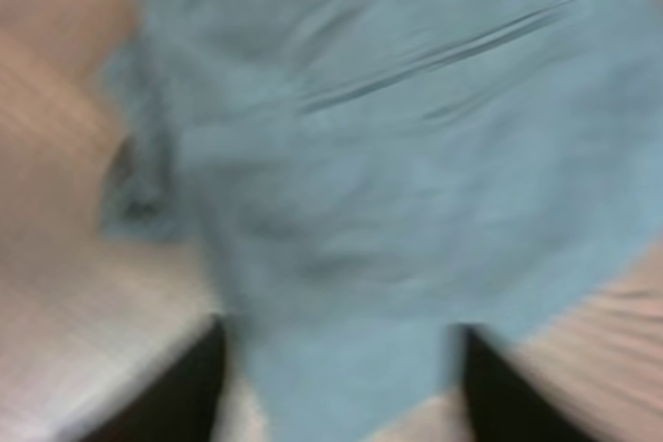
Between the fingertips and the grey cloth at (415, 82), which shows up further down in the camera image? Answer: the fingertips
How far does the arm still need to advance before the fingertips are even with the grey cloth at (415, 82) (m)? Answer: 0.225 m
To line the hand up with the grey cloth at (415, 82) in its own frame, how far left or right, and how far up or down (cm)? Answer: right: 4.0 cm; down: 2.1 cm
